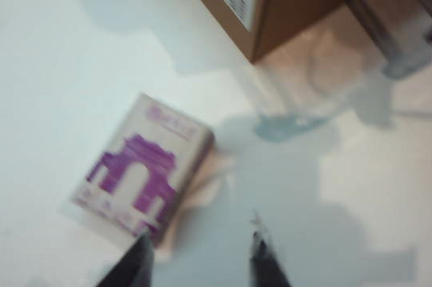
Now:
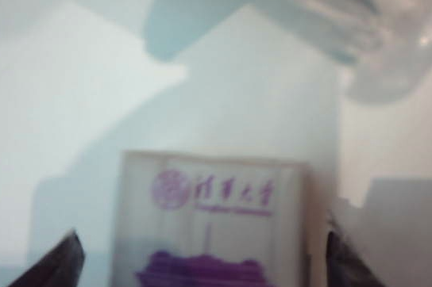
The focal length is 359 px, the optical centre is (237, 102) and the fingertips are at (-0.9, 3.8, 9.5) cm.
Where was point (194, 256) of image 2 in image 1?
[151, 141]
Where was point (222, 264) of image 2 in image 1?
[161, 149]
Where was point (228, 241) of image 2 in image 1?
[167, 142]
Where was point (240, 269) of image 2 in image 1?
[167, 154]
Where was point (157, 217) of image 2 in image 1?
[143, 121]
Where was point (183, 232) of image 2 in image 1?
[151, 131]
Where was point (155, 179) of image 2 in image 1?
[148, 107]
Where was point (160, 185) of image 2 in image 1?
[149, 110]
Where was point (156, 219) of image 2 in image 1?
[142, 121]
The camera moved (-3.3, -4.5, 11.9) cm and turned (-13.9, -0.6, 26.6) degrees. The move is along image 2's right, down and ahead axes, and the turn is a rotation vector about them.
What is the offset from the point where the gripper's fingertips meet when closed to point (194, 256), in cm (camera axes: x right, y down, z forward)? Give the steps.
In image 1: (151, 141)
Lens distortion: small
With the camera's turn undone = (151, 141) rotated by (13.9, 0.6, -26.6) degrees = (162, 90)
Shift in y = 90 - 256 = -166 px
Pixels from centre = 90 - 102 = -12 px
Depth = (focal length * move down - pixels from centre * move ahead) / shift = (359 * (-4.5) - (-12) * 11.9) / (-166) = (-1615.5 - (-142.8)) / (-166) = -1472.7 / (-166) = 8.9 cm
Right of the camera = (x - centre x) * depth / focal length = (194 - 237) * 8.9 / 359 = -1.1 cm
Down from the camera = (y - centre y) * depth / focal length = (256 - 102) * 8.9 / 359 = 3.8 cm
From the fingertips = (right, down, depth) - fingertips = (-1.1, 3.8, 8.9) - (-0.9, 3.8, 9.5) = (-0.2, 0.0, -0.6) cm
Between the fingers? yes
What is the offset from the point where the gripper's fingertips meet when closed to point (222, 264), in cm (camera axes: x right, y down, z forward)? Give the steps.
In image 1: (161, 149)
Lens distortion: small
With the camera's turn undone = (161, 149) rotated by (13.9, 0.6, -26.6) degrees = (175, 92)
Shift in y = 92 - 264 = -172 px
Pixels from centre = 92 - 102 = -10 px
Depth = (focal length * move down - pixels from centre * move ahead) / shift = (359 * (-4.5) - (-10) * 11.9) / (-172) = (-1615.5 - (-119)) / (-172) = -1496.5 / (-172) = 8.7 cm
Right of the camera = (x - centre x) * depth / focal length = (222 - 237) * 8.7 / 359 = -0.4 cm
Down from the camera = (y - centre y) * depth / focal length = (264 - 102) * 8.7 / 359 = 3.9 cm
From the fingertips = (right, down, depth) - fingertips = (-0.4, 3.9, 8.7) - (-0.9, 3.8, 9.5) = (0.5, 0.1, -0.8) cm
Between the fingers? yes
